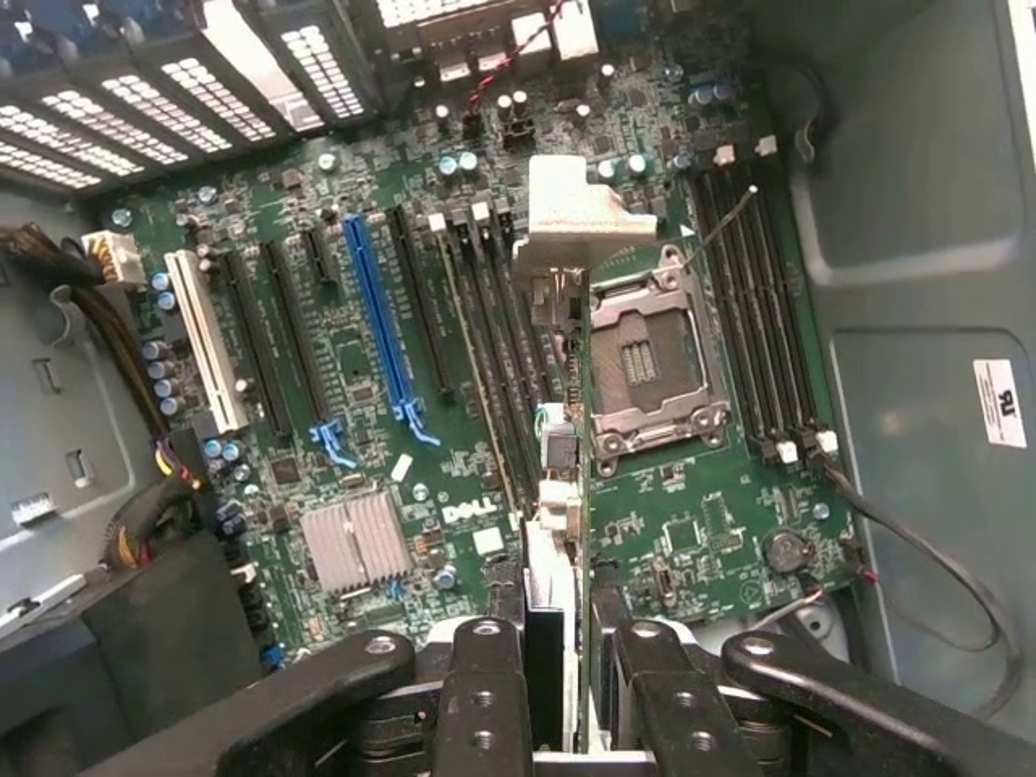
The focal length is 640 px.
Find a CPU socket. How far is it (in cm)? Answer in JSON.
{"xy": [659, 395], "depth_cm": 31.5}
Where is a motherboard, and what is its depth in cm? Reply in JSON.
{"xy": [368, 389], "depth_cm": 31.0}
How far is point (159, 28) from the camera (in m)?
0.190
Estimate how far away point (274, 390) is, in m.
0.304
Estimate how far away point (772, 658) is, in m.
0.100
